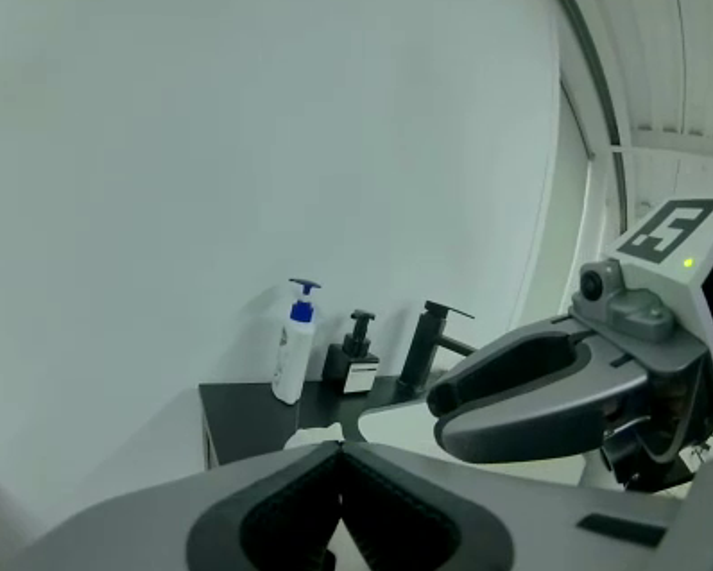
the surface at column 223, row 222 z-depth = 32.6 cm.
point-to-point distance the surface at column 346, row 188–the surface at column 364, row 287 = 17.0 cm.
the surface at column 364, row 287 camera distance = 47.9 cm.
